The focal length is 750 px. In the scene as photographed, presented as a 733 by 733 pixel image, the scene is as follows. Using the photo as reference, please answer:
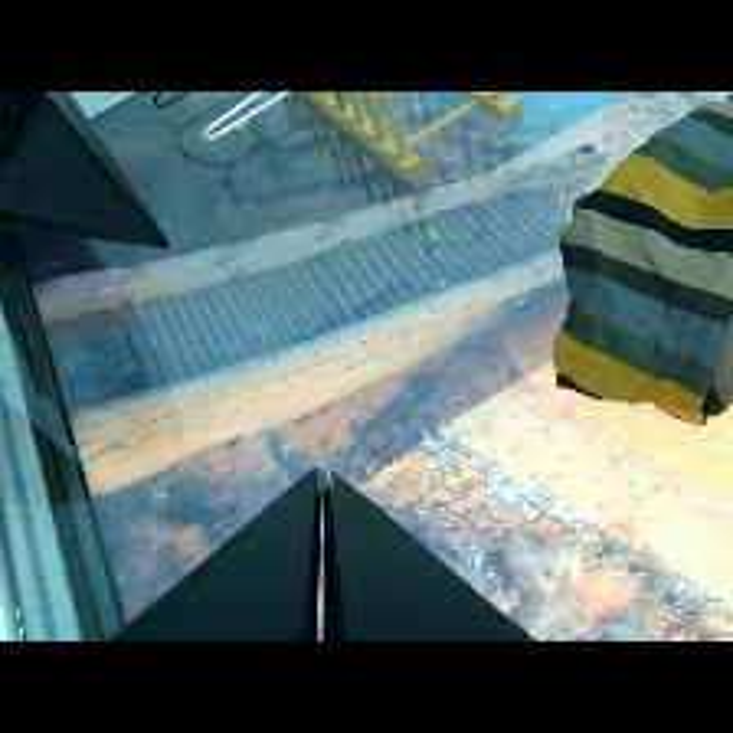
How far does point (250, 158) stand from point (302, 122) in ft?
0.217

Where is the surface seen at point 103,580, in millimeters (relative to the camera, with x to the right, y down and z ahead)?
(-143, 117, 501)

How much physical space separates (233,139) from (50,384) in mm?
335

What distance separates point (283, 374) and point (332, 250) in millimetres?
133

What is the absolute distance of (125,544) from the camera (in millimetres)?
516

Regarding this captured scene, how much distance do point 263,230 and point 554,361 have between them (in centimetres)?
30.8

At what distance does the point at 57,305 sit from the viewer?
0.704m

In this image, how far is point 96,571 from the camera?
0.508m

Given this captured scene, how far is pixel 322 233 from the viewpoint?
647 mm

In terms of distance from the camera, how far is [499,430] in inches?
18.82

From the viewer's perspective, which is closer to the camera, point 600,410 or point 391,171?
point 600,410

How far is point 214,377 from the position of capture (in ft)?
1.924

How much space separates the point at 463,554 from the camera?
0.436m

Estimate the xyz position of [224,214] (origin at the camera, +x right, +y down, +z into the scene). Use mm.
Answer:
(-89, -183, 716)

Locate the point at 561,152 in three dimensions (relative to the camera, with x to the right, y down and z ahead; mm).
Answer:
(199, -207, 615)

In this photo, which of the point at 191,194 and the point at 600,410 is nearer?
the point at 600,410

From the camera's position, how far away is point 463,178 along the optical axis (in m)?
0.632

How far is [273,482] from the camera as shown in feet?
1.668

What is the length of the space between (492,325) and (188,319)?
25.9 centimetres

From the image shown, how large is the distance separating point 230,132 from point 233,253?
203 millimetres

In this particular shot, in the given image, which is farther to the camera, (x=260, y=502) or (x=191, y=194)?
(x=191, y=194)
